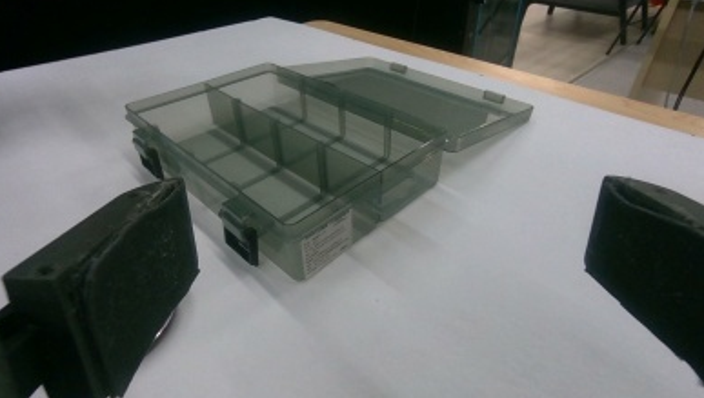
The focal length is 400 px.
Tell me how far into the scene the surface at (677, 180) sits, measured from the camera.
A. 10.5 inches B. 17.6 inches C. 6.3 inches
A. 10.5 inches
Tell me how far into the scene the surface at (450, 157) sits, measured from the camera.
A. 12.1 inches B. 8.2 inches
A. 12.1 inches
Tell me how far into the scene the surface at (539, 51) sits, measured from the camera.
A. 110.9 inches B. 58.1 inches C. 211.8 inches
A. 110.9 inches
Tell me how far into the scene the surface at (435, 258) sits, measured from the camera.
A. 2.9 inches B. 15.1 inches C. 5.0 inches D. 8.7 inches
D. 8.7 inches
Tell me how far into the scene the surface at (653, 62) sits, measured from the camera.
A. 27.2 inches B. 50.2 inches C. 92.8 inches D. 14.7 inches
B. 50.2 inches
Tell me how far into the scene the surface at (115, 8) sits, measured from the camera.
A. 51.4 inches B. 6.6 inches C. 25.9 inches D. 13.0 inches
C. 25.9 inches
